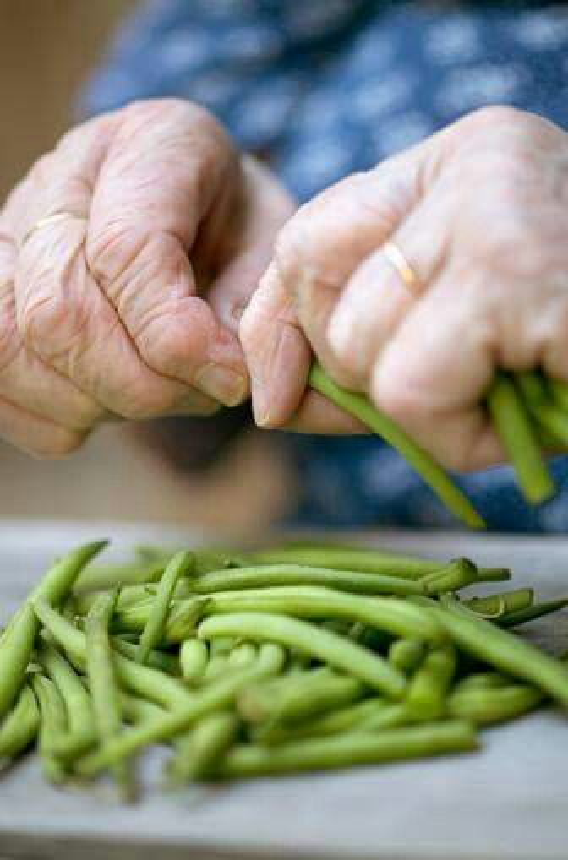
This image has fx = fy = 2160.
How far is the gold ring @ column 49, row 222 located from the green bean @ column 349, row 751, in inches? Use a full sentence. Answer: distance from the gold ring @ column 49, row 222 to the green bean @ column 349, row 751 is roughly 8.9 in
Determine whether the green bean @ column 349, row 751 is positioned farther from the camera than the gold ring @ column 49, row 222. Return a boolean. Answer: False
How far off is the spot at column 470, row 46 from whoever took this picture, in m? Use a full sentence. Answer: In camera coordinates, the spot at column 470, row 46 has a depth of 0.791 m.
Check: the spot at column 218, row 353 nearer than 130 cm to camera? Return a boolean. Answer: True
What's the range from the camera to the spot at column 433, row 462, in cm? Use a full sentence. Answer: The camera is separated from the spot at column 433, row 462 by 55.5 cm.
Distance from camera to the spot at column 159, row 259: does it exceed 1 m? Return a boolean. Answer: False
